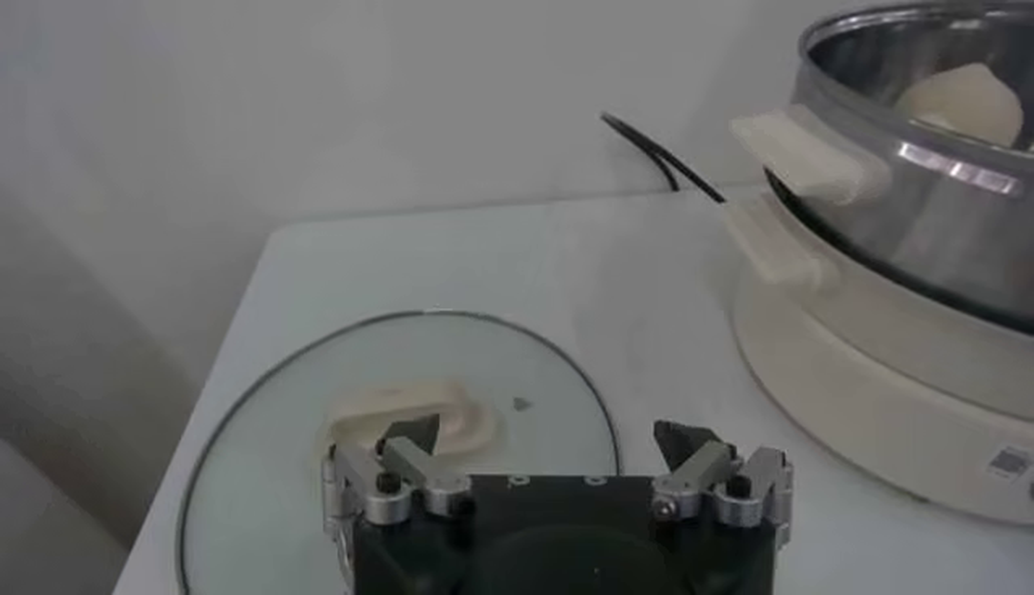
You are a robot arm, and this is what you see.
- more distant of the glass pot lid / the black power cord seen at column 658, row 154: the black power cord
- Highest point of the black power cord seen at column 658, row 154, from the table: 91 mm
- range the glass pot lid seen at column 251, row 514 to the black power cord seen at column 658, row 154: 432 mm
